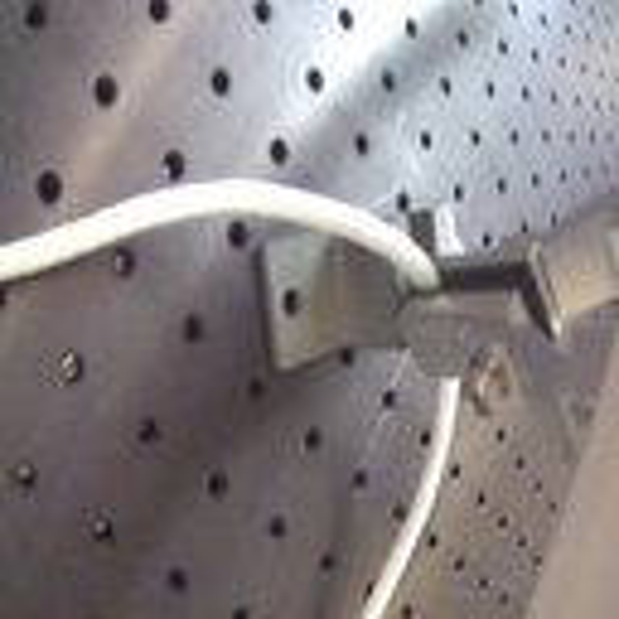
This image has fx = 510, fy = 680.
(1) Distance from camera: which is greater, the spot at (437, 181) or the spot at (297, 452)?
Solution: the spot at (437, 181)
(2) Farther one, the fixture seen at (326, 302) or the spot at (181, 239)?
Solution: the fixture seen at (326, 302)
(3) How far does the fixture seen at (326, 302) sit from the spot at (297, 55) (inches)?
Solution: 2.4 inches
(4) Need depth of the spot at (534, 123) from the camera. [inches]
Solution: 9.5 inches
(5) What's the distance from my viewpoint to the spot at (360, 263) (inches)?
Solution: 6.0 inches
(6) Work out how much farther the spot at (505, 548) lies from the camera than the spot at (297, 55) does. [inches]
Solution: 3.0 inches
(7) How far do you reckon the spot at (181, 239) is from the spot at (534, 123) (inches)?
Solution: 7.7 inches
